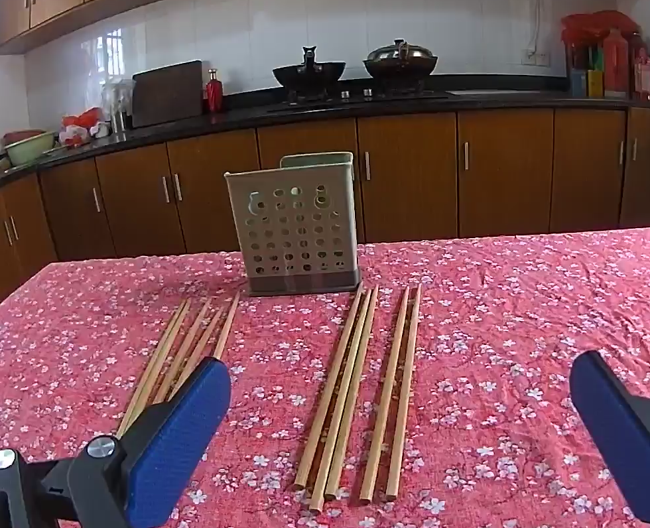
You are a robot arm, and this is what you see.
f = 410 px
- point x=530, y=190 vs point x=516, y=75 farther: point x=516, y=75
- point x=530, y=190 / point x=459, y=378 distance (inches): 57
- farther one between point x=519, y=84 and point x=459, y=378: point x=519, y=84
- point x=469, y=448 depth (from camera) (inches): 9
- 3D distance between point x=227, y=351 and point x=469, y=448 (inches): 9
